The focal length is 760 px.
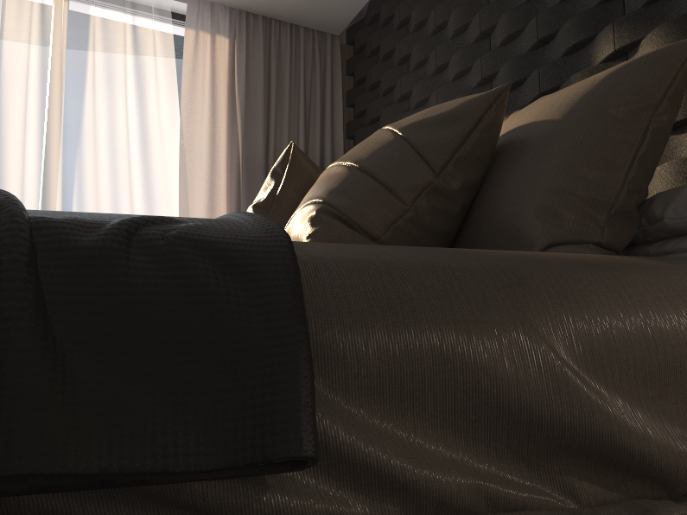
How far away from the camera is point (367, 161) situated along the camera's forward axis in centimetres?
158

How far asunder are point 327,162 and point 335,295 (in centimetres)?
384

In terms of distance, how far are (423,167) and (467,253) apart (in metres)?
0.61

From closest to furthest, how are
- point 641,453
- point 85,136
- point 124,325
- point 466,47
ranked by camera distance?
1. point 124,325
2. point 641,453
3. point 466,47
4. point 85,136

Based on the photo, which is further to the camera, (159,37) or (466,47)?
(159,37)

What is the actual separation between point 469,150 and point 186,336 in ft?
3.25

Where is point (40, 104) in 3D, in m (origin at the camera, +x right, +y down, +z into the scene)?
(-1.51, -0.76, 3.92)

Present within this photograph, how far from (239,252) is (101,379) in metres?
0.18

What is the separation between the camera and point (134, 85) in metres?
4.16

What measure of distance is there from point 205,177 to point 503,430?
11.8ft

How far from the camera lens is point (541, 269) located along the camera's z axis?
0.91m

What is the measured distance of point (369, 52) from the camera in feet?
14.0

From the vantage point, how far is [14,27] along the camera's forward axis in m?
3.84

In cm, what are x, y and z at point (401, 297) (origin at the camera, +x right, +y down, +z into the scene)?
(6, 4, 80)

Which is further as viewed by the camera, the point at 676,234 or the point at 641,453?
the point at 676,234

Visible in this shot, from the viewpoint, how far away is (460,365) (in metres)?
0.79

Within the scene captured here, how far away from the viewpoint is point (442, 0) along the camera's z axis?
3.51 meters

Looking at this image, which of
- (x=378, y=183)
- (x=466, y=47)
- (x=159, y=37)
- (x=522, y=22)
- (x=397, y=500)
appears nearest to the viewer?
(x=397, y=500)

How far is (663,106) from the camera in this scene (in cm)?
145

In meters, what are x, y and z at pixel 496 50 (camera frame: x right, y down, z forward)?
(0.61, -0.82, 2.97)

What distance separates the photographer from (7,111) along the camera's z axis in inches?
148

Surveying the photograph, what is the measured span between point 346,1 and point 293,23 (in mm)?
456

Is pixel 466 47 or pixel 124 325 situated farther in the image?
pixel 466 47
